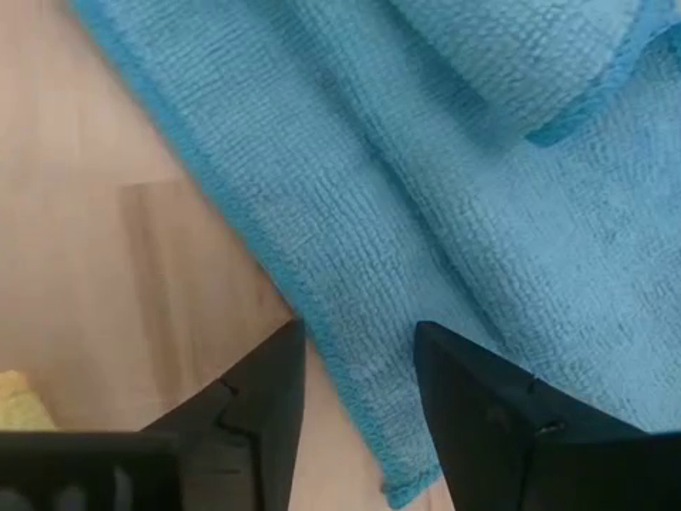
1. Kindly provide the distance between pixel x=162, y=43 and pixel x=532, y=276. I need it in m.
0.096 meters
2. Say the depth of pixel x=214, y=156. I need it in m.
0.096 meters
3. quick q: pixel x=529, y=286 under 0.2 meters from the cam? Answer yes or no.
yes
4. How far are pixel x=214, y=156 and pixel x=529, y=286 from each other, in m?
0.077 meters
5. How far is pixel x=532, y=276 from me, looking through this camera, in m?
0.109 meters
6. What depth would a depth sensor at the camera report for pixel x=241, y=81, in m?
0.097 meters
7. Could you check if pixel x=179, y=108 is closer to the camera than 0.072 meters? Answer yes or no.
no
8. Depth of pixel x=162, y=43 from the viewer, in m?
0.092 meters
